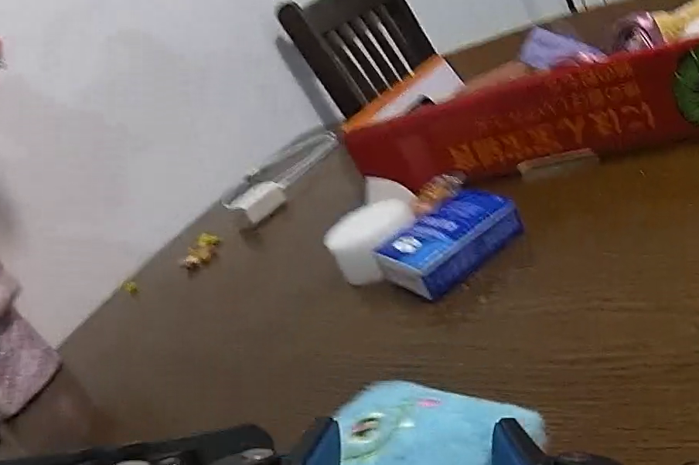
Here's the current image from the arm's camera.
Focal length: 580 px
> Should a rope on the red cardboard box at <608, 106> be pulled leftwards to centre it in the frame?
yes
> Which side of centre, left or right, is the only one the part of the red cardboard box at <608, 106> is absent from?
left
